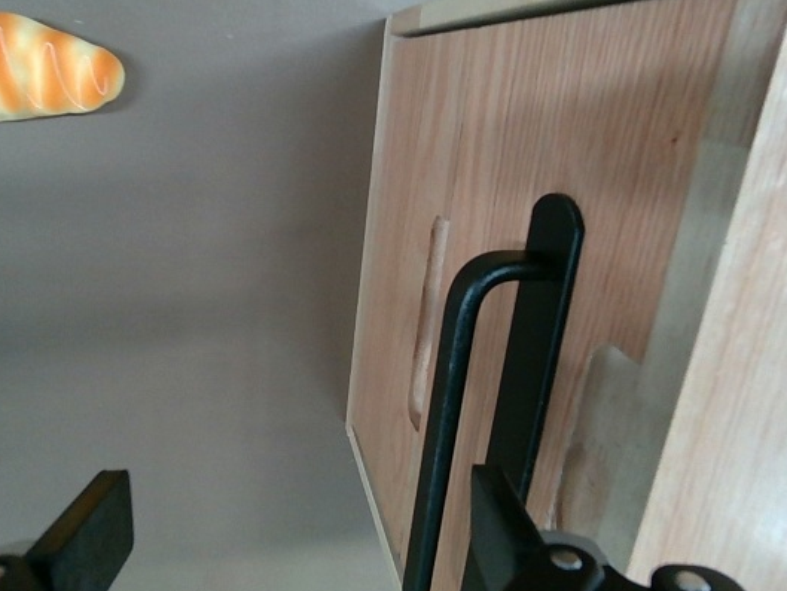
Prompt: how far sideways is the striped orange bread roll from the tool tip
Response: Left 18.8 cm.

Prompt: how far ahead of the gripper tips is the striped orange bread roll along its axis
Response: 20.6 cm.

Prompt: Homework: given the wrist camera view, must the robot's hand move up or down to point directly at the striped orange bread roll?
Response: Up.

